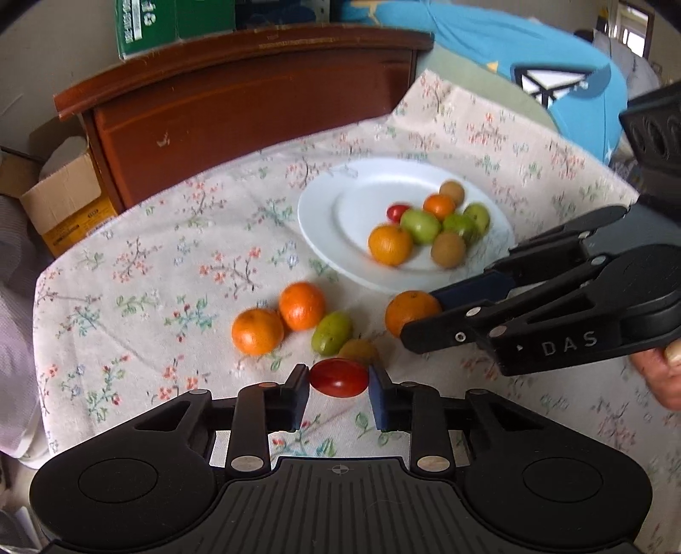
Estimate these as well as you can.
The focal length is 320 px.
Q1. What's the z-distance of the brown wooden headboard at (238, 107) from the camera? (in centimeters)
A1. 29.1 centimeters

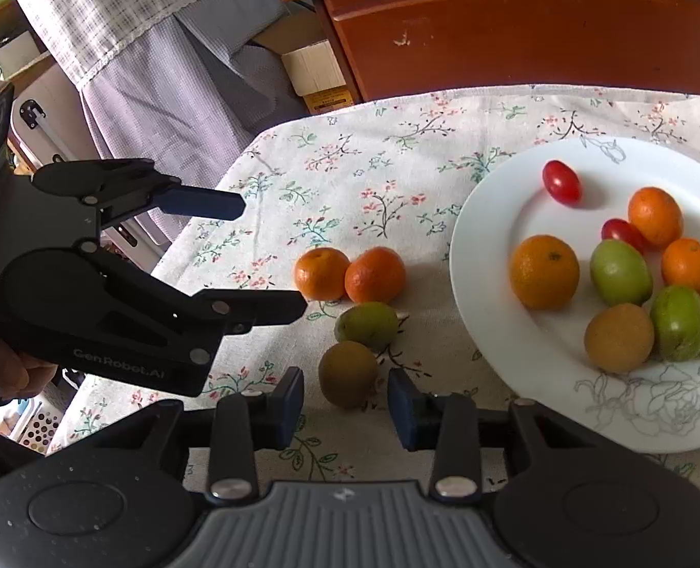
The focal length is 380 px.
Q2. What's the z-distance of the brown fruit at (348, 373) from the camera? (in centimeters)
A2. 14.1 centimeters

